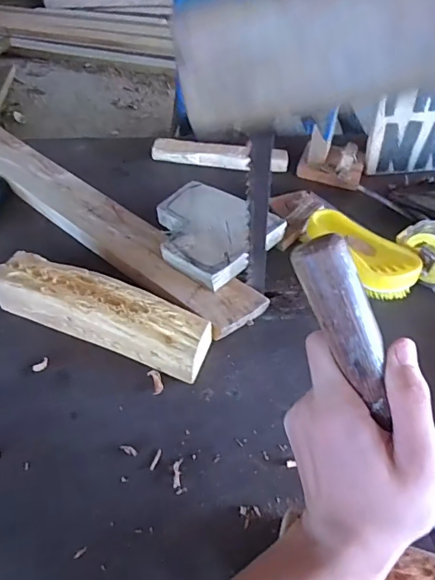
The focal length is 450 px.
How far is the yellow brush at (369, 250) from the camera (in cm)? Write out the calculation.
Edges: (305, 225), (415, 284)
Real span across the view ≈ 13.1 cm
Apparent span = √((415 - 305)² + (284 - 225)²) = 125 px
Depth = focal length · real span / apparent span = 450 · 13.1 / 125 = 47.2 cm
